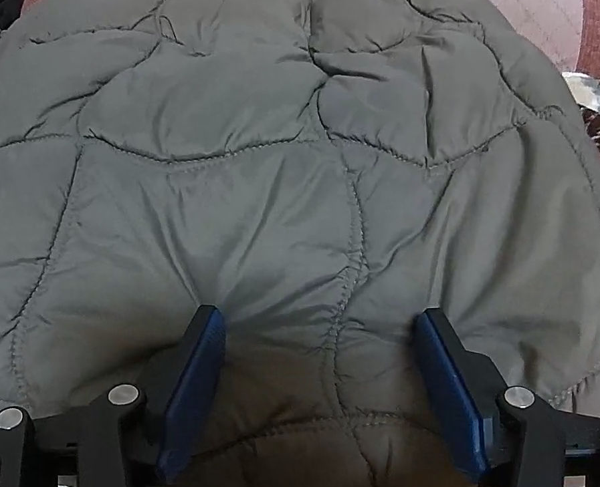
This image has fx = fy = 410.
depth from camera for the spot at pixel 537,35
Give it in centimeters. Roughly is fine. Say it as you would aloud. -> Thirty-four centimetres.
Do you think the spot at pixel 435,397 or the spot at pixel 263,314 is closer to the camera? -> The spot at pixel 435,397.
How far back from the lens is the spot at pixel 387,15 in centimeters? Roughly is fine. Say it as you would aloud. -> Twenty-one centimetres.
Determine the additional camera distance of the spot at pixel 164,80 over the spot at pixel 269,273. Give it in centimeters. Roughly is fine. Say it as you would aloud. -> Three centimetres.
Let me know the depth of the spot at pixel 467,384. Give it in centimeters. Roughly is fine. Say it as you would aloud. -> Eight centimetres.
Compute the norm of the vector from the spot at pixel 269,273 to the spot at pixel 435,397. Give it in centimeters. Roughly is fine. Say it as you would aloud. -> Six centimetres.
